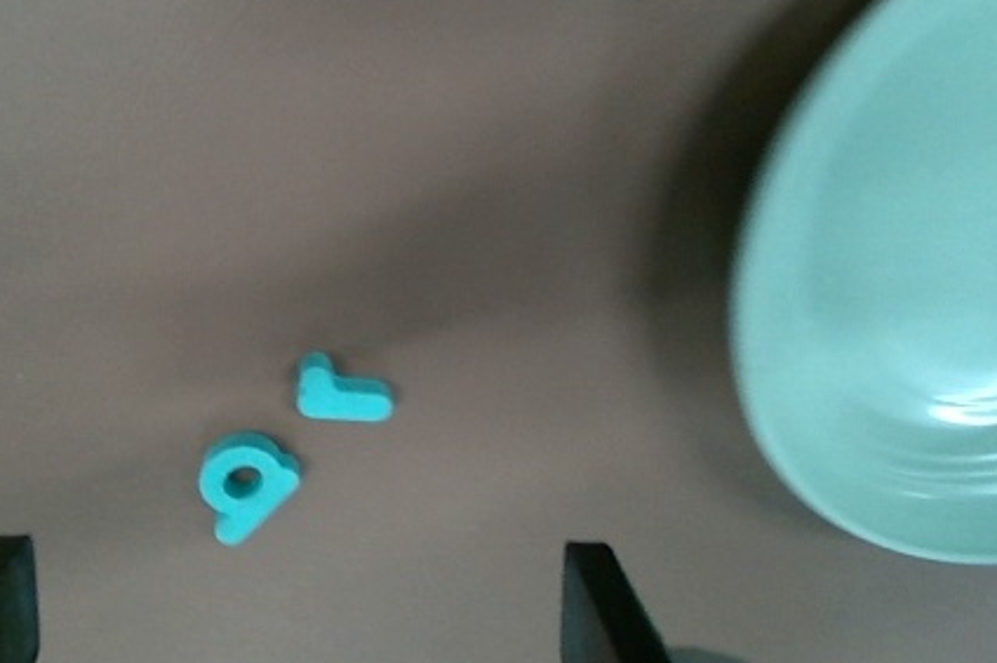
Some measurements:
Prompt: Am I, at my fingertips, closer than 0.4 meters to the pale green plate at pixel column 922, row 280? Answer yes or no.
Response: Yes.

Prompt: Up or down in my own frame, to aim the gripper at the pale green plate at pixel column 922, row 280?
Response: Up.

